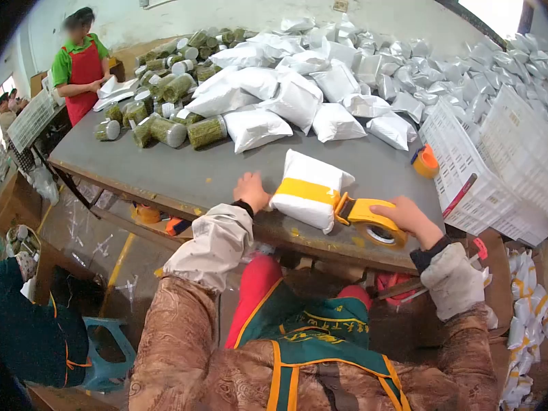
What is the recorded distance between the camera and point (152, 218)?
0.907m

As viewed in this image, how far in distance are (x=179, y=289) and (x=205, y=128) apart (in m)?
0.521

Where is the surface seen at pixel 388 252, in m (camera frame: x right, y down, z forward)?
(0.308, 0.128, 0.499)

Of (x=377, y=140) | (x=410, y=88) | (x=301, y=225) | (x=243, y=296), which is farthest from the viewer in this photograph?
(x=410, y=88)

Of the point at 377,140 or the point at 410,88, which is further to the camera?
the point at 410,88

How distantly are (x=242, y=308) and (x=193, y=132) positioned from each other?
22.05 inches

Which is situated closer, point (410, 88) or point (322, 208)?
point (322, 208)

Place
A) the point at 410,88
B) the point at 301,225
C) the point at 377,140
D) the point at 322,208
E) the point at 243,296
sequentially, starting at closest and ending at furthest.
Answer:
the point at 322,208, the point at 301,225, the point at 243,296, the point at 377,140, the point at 410,88

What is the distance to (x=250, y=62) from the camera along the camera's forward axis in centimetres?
62.1

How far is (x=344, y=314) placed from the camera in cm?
56.6

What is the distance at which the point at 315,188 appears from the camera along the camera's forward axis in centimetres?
48.8

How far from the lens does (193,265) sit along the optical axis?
29.3 centimetres

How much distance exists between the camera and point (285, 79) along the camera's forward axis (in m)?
0.618

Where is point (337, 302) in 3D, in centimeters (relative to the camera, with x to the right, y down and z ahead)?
(20.5, 32.2, 61.8)

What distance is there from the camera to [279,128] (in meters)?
0.637

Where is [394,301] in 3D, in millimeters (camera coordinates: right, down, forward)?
(695, 564, 982)

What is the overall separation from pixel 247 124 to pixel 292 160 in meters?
0.194

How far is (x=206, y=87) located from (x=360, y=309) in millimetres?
953

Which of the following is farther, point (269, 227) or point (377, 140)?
point (377, 140)

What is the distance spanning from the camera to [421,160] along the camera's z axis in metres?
0.654

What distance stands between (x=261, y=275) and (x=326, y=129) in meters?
0.518

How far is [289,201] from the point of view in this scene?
0.471 metres

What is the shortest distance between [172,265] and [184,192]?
0.366 meters
